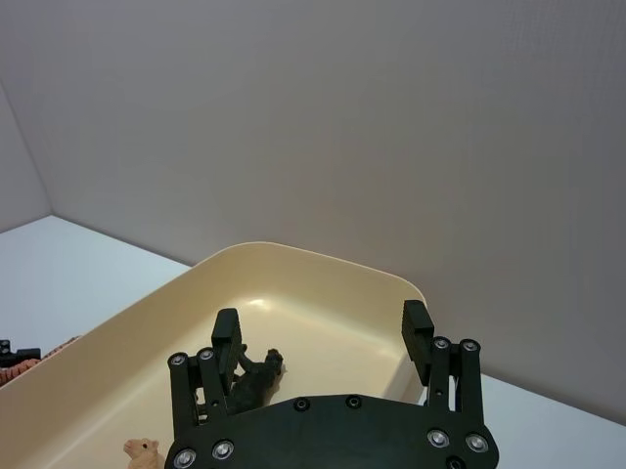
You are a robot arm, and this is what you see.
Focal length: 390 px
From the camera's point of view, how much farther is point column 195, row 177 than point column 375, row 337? 8.0 cm
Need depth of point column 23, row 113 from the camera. 66.0 cm
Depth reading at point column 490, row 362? 36.4 cm
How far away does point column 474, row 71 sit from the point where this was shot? 26.0 cm
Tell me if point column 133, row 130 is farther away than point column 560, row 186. yes
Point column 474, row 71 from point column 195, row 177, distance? 34.1 cm
